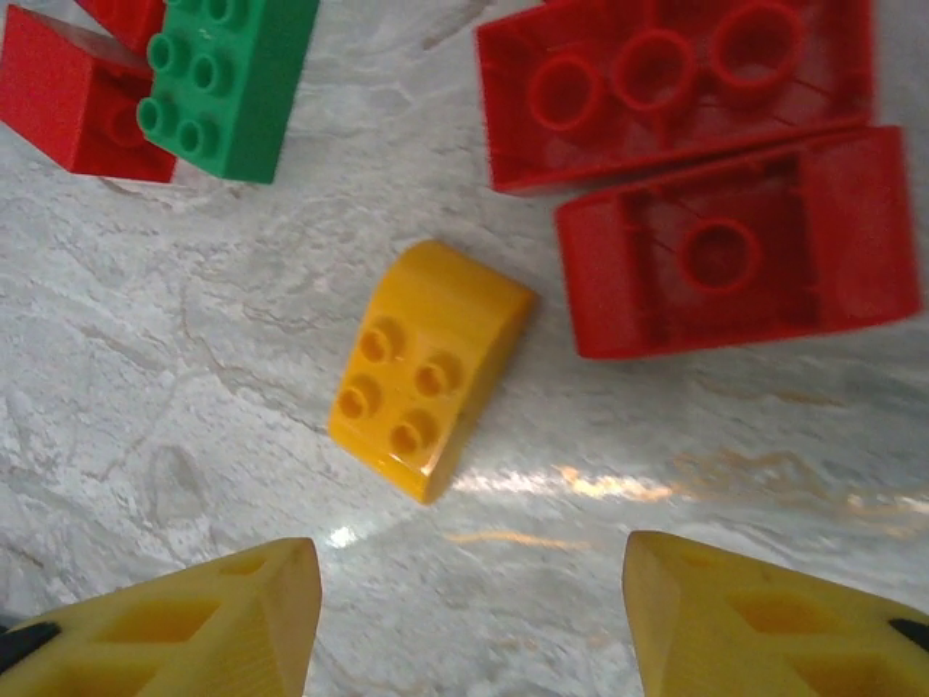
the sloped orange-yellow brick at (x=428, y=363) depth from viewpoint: 13 centimeters
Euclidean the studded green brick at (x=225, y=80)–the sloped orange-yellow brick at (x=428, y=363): 9 centimeters
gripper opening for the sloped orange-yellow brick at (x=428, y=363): 4 centimeters
